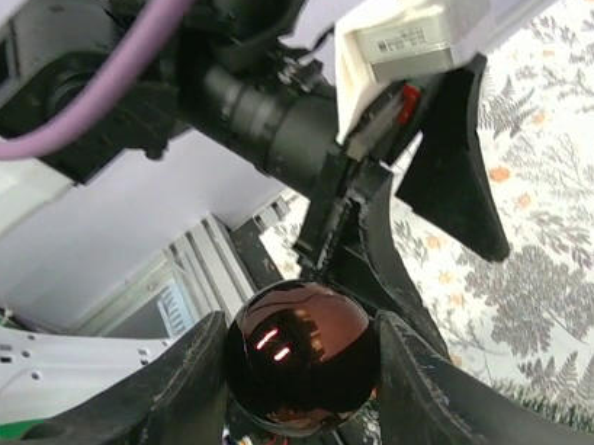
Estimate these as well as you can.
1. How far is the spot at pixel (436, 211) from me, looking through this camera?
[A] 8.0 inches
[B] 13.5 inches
B
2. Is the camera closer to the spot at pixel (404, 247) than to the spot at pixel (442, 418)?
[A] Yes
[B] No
B
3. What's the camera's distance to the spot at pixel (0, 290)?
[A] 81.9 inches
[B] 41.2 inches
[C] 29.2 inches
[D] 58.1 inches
C
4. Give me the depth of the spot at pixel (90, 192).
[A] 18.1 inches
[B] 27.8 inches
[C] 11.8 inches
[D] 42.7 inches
B
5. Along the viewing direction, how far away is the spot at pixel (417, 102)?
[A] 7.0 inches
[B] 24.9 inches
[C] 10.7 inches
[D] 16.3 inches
C
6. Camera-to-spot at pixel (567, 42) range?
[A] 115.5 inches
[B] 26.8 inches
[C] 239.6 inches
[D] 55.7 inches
B
